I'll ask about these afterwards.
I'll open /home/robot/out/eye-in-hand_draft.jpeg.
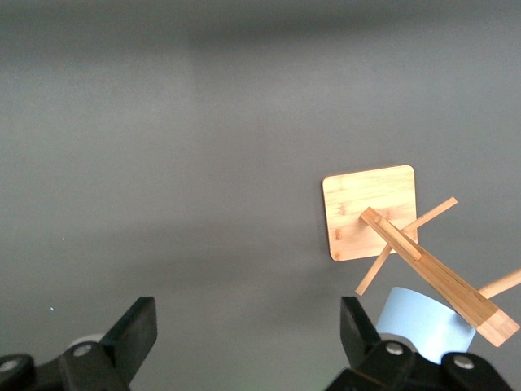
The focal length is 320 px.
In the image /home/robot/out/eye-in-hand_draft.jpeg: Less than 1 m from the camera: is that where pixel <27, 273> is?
Yes
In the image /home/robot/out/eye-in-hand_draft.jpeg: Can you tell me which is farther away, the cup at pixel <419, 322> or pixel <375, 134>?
Pixel <375, 134>
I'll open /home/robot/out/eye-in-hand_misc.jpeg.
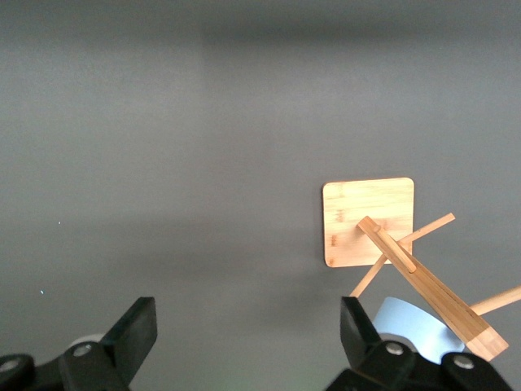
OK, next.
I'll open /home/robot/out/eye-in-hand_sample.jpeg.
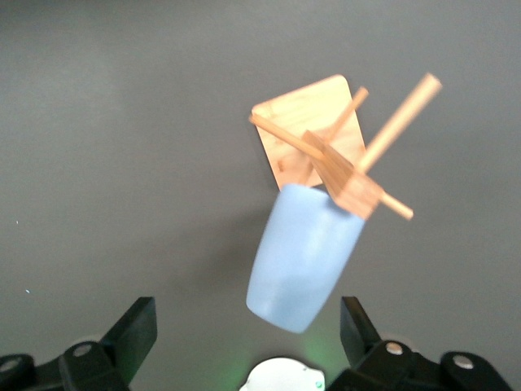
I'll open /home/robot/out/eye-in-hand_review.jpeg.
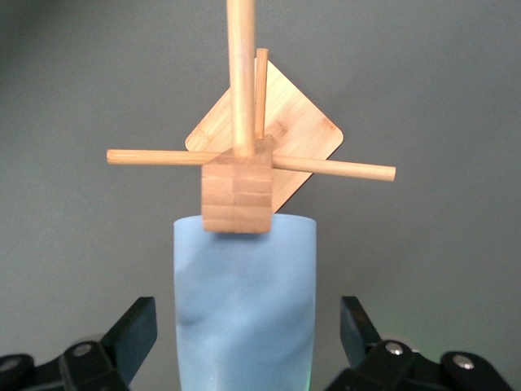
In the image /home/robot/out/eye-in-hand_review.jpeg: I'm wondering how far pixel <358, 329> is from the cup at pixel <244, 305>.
About 0.046 m
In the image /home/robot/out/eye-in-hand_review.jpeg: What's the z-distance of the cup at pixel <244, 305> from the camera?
About 0.132 m
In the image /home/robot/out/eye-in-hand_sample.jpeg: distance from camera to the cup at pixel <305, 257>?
About 0.239 m
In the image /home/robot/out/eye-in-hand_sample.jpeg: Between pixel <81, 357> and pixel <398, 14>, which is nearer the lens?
Pixel <81, 357>
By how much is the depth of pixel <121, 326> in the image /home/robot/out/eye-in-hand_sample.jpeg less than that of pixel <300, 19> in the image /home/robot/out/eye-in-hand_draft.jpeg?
0.387 m
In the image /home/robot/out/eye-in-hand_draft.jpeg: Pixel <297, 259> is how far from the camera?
About 0.594 m
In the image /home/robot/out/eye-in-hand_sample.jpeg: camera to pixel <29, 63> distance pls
About 0.514 m
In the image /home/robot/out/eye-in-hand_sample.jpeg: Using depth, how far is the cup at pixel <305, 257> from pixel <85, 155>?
About 0.484 m
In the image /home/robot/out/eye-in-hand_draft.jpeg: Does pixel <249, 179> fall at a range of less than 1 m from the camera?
Yes
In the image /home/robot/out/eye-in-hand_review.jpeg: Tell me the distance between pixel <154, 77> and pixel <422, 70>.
About 0.360 m
